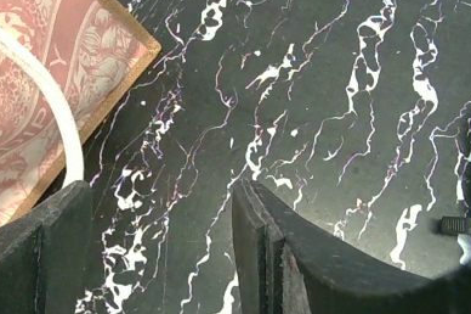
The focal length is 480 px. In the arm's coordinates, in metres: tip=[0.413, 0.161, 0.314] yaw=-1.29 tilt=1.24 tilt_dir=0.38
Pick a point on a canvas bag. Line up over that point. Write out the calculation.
Canvas bag: at (7, 50)
Spot straight below the gripper: (261, 264)
Offset right in the picture ≈ -0.128 m
Offset up in the picture ≈ 0.115 m
Picture right, in the arm's axes = (cos(yaw), sin(yaw)) = (cos(-1.29), sin(-1.29)) = (0.277, -0.961)
Picture up, in the arm's axes = (-sin(yaw), cos(yaw)) = (0.961, 0.277)
Move = offset right × picture right + offset up × picture up = -0.128 × (0.277, -0.961) + 0.115 × (0.961, 0.277) = (0.075, 0.155) m
Target = tip + move = (0.413, 0.161) + (0.075, 0.155) = (0.488, 0.316) m
Length of the move = √(0.075² + 0.155²) = 0.172 m
Lined up before moving (within 0.02 m)? 0.172 ≥ 0.02, so no
